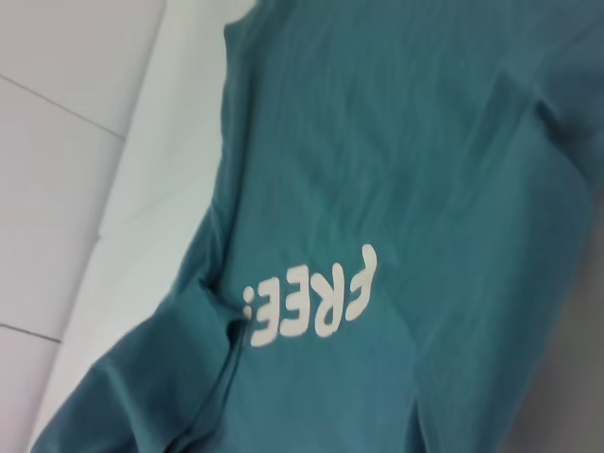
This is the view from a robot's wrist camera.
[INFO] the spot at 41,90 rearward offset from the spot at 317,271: 593 mm
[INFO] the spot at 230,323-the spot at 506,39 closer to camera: The spot at 506,39
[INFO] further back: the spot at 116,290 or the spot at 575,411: The spot at 116,290
